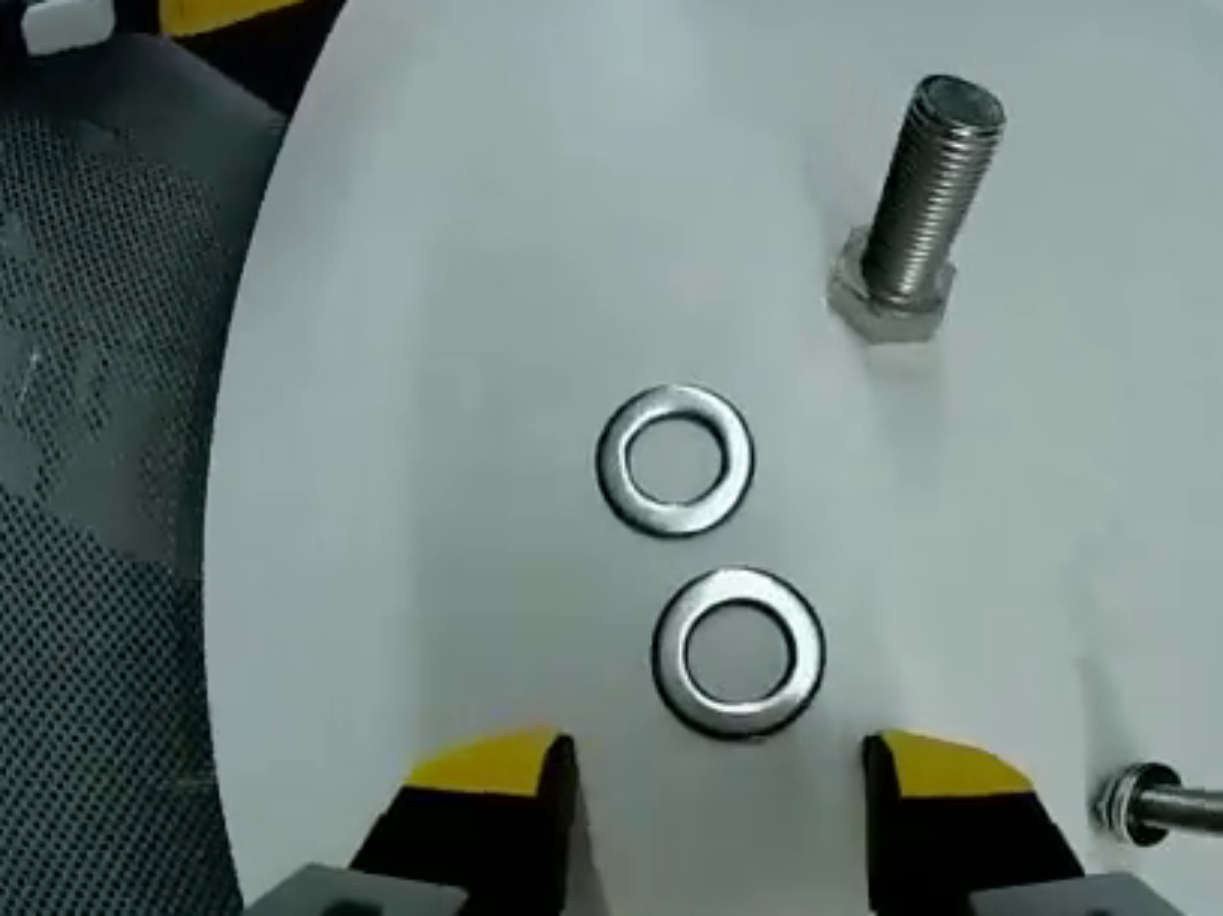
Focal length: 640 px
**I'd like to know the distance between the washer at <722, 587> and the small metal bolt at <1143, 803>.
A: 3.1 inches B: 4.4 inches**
B

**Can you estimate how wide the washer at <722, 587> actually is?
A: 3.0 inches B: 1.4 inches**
B

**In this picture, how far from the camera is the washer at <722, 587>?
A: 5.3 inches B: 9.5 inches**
A

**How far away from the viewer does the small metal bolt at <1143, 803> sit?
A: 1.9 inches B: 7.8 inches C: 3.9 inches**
C

